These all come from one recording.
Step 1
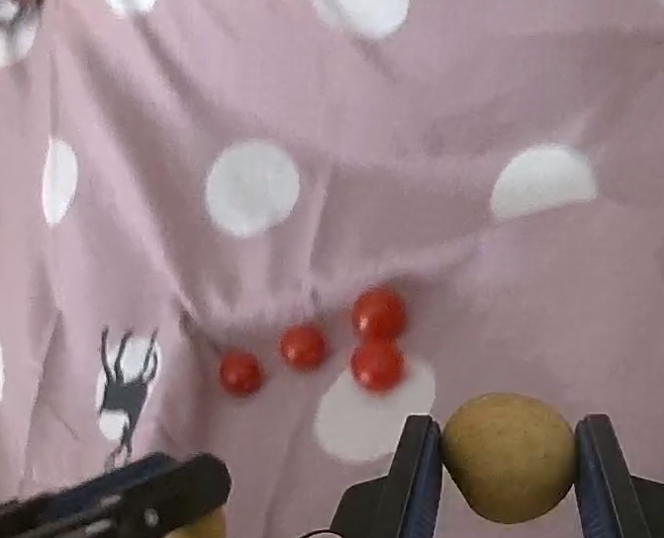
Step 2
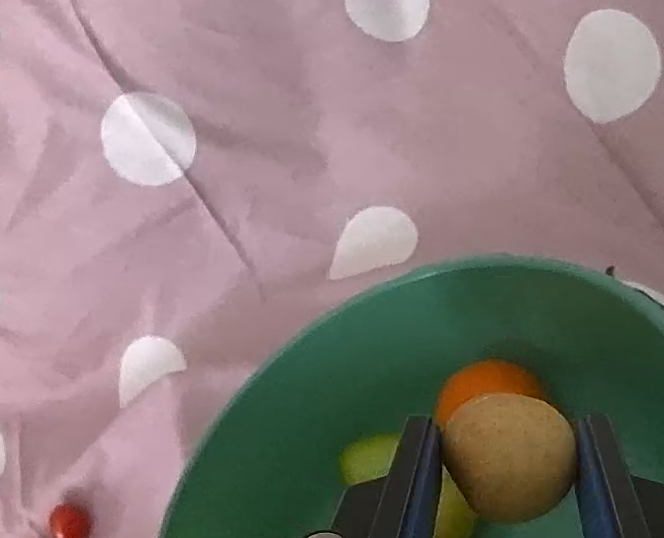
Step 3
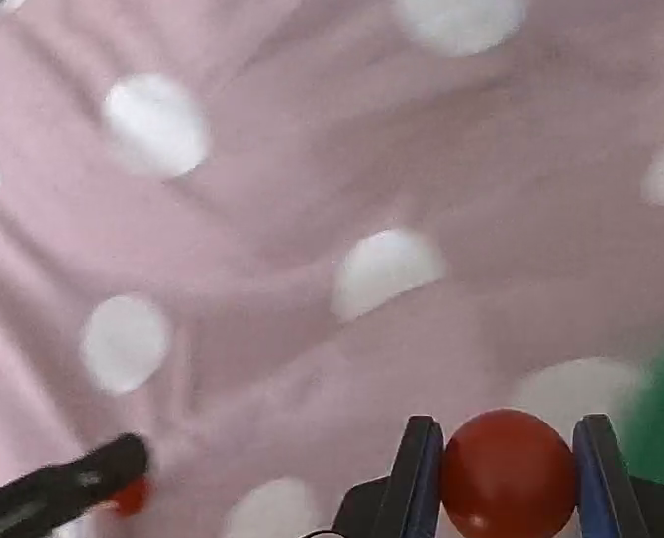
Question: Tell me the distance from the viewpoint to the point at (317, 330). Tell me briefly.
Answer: The depth of the point at (317, 330) is 39.0cm.

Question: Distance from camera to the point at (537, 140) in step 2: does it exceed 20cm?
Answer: yep

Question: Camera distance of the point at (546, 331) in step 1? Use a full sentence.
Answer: The point at (546, 331) in step 1 has a depth from the camera of 29.6cm.

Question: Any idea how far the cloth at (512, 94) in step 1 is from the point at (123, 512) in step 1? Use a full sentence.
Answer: A string stretched from the cloth at (512, 94) in step 1 to the point at (123, 512) in step 1 would measure 32.1cm.

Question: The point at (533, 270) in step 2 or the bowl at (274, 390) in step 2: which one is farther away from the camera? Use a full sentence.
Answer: In terms of distance to the camera, between the point at (533, 270) in step 2 and the bowl at (274, 390) in step 2 the larger belongs to the bowl at (274, 390) in step 2.

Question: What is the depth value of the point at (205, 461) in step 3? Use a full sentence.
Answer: The camera is separated from the point at (205, 461) in step 3 by 37.1cm.

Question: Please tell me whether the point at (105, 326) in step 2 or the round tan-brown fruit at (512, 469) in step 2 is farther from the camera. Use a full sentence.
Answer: Between the point at (105, 326) in step 2 and the round tan-brown fruit at (512, 469) in step 2, the more distant from the lens is the point at (105, 326) in step 2.

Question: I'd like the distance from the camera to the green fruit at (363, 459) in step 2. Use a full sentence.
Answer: The camera sees the green fruit at (363, 459) in step 2 at a depth of 24.7cm.

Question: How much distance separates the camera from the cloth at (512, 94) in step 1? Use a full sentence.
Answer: In camera coordinates, the cloth at (512, 94) in step 1 has a depth of 35.9cm.

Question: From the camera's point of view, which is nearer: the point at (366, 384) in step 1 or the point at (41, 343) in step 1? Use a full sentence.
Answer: Of the point at (366, 384) in step 1 and the point at (41, 343) in step 1, nearest the camera position is the point at (366, 384) in step 1.

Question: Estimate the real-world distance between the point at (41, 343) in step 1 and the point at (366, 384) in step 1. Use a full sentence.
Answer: The distance separating the point at (41, 343) in step 1 and the point at (366, 384) in step 1 is roughly 28.5cm.

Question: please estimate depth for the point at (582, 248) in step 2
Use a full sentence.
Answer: As far as I can tell, the point at (582, 248) in step 2 is 31.4cm from the camera.

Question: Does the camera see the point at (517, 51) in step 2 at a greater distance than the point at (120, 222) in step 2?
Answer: nope

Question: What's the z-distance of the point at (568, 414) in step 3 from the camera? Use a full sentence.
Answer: The estimated depth of the point at (568, 414) in step 3 from the camera is 22.9cm.

